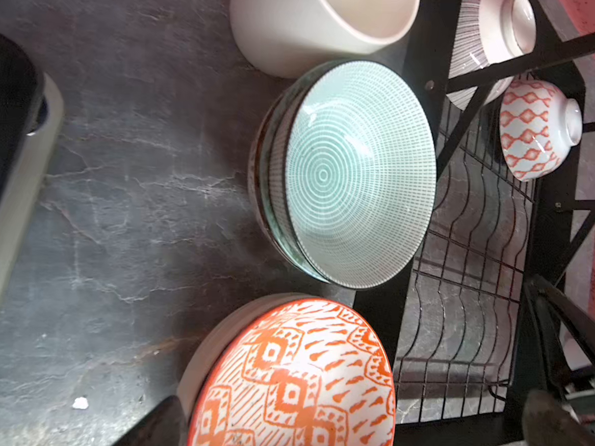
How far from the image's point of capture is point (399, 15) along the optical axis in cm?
18.1

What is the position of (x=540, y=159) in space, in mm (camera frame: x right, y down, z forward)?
(273, -67, 346)

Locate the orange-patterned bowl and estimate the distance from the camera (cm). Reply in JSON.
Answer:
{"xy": [292, 421], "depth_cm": 21.8}

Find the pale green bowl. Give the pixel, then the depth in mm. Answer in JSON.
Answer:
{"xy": [356, 172], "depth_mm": 232}

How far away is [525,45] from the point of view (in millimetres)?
269

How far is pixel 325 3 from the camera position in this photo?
146 millimetres

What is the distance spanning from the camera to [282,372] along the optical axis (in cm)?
22.0

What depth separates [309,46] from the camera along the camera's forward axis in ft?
0.577

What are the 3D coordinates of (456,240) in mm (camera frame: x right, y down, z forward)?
(179, 18, 361)

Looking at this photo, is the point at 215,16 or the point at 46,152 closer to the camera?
the point at 46,152

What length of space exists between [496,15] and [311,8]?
0.681 feet

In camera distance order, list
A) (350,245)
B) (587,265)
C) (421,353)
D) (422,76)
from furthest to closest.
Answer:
(587,265) > (421,353) > (422,76) > (350,245)

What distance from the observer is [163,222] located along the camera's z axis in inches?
8.57

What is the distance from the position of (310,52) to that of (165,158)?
10.2 cm

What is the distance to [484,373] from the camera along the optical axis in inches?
15.39

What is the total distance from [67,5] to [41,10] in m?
0.011

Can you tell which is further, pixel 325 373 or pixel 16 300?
pixel 325 373

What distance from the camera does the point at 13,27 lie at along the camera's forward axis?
7.23 inches

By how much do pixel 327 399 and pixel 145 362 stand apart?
0.110 m
